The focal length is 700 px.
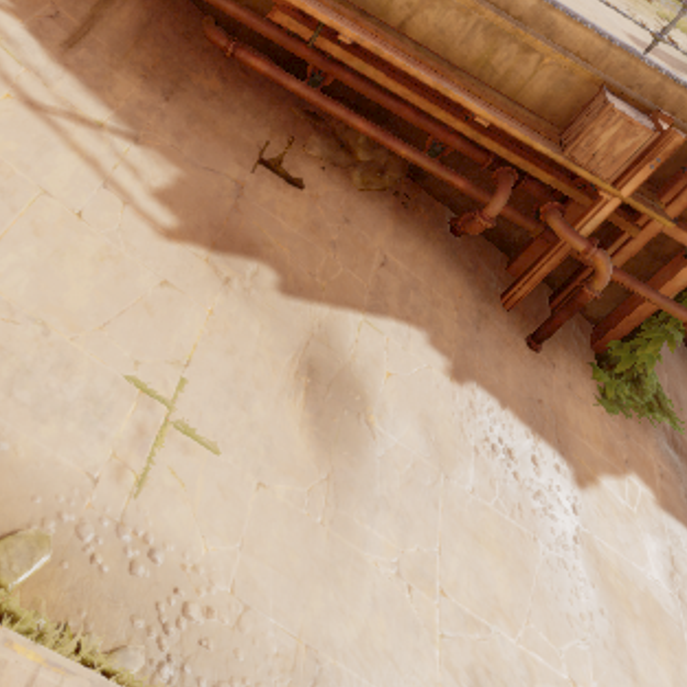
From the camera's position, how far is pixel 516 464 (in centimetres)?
740

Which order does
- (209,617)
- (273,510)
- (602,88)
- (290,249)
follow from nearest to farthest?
1. (209,617)
2. (273,510)
3. (290,249)
4. (602,88)

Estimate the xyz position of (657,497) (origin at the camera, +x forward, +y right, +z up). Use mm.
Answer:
(8800, 3403, -1607)

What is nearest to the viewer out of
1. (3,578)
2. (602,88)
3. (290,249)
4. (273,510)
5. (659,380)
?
(3,578)

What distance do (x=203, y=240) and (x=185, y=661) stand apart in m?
3.38

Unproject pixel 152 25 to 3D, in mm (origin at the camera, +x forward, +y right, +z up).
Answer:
(6800, -2012, 3360)

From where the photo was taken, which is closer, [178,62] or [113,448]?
[113,448]

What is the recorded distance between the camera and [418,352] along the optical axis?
287 inches

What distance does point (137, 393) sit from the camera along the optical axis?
486 centimetres

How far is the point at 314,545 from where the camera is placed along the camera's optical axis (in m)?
5.25

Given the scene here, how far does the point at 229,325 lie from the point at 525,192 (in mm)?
4234

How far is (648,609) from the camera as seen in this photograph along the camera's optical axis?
7629 mm

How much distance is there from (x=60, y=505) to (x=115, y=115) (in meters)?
3.73

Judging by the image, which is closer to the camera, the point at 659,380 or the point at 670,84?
the point at 670,84

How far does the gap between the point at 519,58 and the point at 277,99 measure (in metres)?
2.57

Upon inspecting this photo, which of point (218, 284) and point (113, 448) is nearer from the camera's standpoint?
point (113, 448)

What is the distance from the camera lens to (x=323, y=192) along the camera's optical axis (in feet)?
24.4

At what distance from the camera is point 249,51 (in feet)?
23.4

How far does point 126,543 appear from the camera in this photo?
165 inches

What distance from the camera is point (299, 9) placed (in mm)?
7052

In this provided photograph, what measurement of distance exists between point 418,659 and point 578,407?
13.6 ft

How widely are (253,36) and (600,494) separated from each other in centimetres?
611

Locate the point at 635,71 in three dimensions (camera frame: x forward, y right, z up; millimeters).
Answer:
(7390, 2969, 2847)
